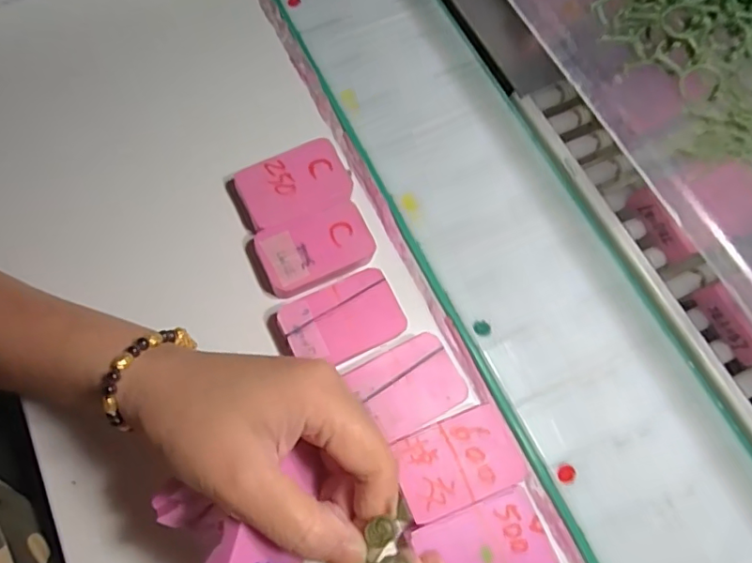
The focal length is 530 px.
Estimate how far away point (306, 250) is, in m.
0.34
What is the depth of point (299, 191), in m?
0.34
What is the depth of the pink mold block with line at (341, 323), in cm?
32.6
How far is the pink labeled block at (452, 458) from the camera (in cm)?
30.0
